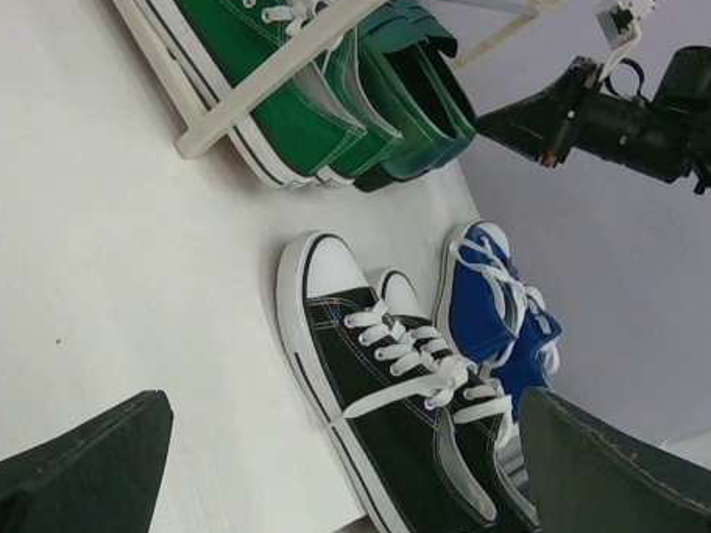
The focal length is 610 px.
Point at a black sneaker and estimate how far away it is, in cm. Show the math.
Pixel: (370, 384)
Endpoints: (321, 417), (431, 361)
Span in the image = sqrt((431 - 321)^2 + (417 - 361)^2) = 123 px
Physical span ≈ 8.9 cm
Depth = focal length * physical span / span in the image = 610 * 8.9 / 123 = 44.1 cm
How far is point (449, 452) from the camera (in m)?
0.443
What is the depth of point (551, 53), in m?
0.847
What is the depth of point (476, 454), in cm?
47.6
